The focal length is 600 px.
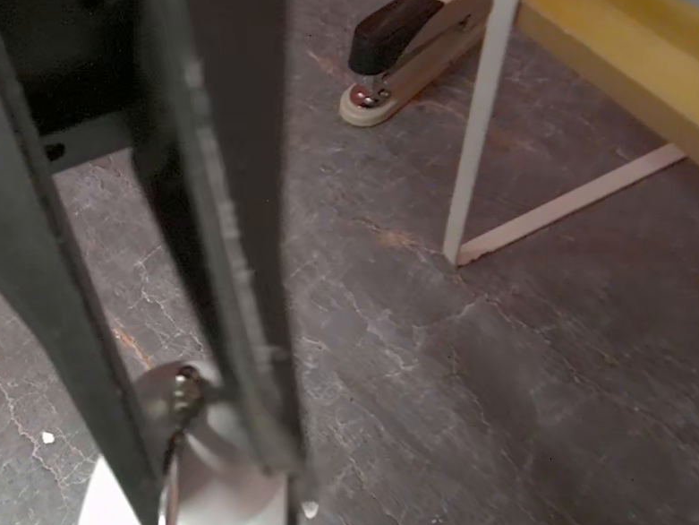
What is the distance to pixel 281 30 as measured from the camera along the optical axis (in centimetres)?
9.1

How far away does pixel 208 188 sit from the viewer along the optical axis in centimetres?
8.8

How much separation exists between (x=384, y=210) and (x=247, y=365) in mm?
333

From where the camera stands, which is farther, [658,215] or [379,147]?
[379,147]

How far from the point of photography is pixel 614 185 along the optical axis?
0.428 m

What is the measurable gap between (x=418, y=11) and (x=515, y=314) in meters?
0.196

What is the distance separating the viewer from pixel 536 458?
334mm

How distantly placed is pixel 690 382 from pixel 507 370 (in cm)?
7.9

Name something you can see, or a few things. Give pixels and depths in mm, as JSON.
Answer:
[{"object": "stapler", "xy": [418, 39], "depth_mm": 452}]

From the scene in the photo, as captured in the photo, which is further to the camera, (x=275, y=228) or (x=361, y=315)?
(x=361, y=315)

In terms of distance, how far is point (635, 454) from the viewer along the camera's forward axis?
0.339 meters

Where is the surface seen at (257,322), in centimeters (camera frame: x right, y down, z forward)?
(-1.4, 0.8, 9.2)

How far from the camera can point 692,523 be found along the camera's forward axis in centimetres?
32.1

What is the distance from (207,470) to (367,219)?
1.052 ft

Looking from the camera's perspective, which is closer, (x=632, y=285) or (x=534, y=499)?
(x=534, y=499)

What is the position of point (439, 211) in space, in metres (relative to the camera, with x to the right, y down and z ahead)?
(0.049, -0.028, 0.422)

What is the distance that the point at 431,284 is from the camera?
1.285ft

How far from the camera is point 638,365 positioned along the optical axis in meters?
0.365
